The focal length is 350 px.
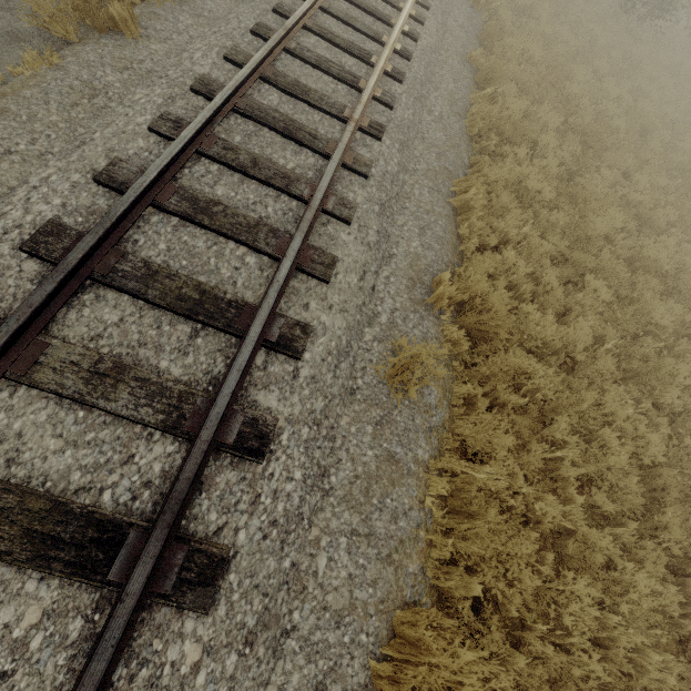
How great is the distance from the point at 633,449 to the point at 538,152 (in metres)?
6.83

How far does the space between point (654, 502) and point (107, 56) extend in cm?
939

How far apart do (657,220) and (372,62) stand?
7.10 meters

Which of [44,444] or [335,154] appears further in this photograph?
[335,154]

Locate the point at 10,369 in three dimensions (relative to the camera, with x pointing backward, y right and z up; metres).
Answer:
(-2.55, -2.39, -0.17)

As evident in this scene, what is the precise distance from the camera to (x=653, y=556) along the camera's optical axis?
3966mm

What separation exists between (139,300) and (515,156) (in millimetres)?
7891

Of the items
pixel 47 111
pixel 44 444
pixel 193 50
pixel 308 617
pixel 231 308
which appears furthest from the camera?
pixel 193 50

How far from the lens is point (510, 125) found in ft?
25.2

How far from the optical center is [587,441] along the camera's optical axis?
16.8 feet

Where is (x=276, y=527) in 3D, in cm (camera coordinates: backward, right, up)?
(-276, -53, -141)

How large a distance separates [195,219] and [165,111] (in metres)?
1.63

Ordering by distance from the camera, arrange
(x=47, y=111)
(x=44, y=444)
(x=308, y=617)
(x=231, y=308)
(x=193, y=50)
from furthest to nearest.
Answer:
(x=193, y=50) > (x=47, y=111) > (x=231, y=308) > (x=308, y=617) > (x=44, y=444)

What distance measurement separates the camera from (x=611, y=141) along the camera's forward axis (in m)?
9.83

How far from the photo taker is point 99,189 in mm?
3486

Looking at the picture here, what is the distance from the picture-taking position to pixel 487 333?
4947 millimetres

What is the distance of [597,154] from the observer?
9548 millimetres

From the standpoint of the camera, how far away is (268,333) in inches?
132

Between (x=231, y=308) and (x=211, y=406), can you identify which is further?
(x=231, y=308)

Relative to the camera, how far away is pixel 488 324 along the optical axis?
4.74 meters

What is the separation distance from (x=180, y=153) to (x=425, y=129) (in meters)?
4.45

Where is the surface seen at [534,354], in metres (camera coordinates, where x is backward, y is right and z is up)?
(-5.56, 2.97, -0.14)
